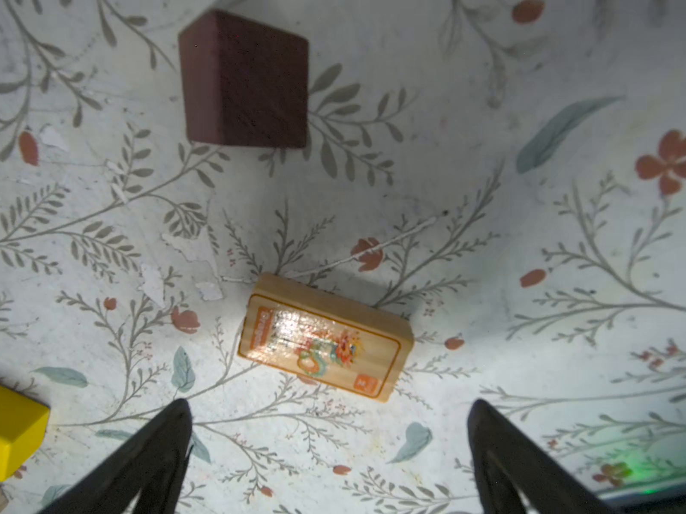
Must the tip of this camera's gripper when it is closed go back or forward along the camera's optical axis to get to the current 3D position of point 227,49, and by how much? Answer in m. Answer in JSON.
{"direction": "back", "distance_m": 0.025}

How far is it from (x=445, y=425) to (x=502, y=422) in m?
0.057

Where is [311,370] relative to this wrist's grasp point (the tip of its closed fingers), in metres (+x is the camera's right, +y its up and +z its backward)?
(-0.007, 0.008, -0.014)

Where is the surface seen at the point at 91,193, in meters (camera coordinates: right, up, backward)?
(-0.094, 0.022, -0.103)

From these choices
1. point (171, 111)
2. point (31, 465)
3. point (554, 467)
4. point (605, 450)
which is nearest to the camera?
point (554, 467)

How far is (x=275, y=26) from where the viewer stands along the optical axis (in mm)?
84

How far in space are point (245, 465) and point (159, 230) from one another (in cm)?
11.9

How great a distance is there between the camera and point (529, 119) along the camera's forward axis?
9.1 centimetres

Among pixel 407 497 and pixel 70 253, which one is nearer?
pixel 70 253

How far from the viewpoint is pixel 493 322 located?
0.378 ft

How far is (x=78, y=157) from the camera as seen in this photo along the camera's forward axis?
9.9 centimetres

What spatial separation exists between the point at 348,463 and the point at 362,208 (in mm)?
119

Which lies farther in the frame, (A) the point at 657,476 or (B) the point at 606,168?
(A) the point at 657,476

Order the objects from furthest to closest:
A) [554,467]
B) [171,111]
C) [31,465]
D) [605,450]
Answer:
[31,465], [605,450], [171,111], [554,467]

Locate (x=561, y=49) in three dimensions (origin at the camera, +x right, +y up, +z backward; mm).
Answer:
(63, 56, -85)

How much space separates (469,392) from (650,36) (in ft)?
0.410

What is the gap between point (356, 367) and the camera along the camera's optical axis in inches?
4.25

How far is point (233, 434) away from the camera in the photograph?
0.463ft

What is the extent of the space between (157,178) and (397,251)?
0.296 ft

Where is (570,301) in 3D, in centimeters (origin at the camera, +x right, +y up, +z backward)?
(8.4, -1.5, -11.1)

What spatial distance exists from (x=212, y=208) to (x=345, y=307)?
6.0cm

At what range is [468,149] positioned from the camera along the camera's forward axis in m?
0.094

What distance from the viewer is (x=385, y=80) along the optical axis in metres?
0.088

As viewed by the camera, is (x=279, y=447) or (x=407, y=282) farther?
(x=279, y=447)

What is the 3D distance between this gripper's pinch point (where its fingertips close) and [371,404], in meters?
0.043

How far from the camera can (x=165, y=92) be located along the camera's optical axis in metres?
0.091

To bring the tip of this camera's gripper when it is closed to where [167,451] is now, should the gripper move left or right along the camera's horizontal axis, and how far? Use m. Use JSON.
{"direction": "left", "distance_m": 0.042}
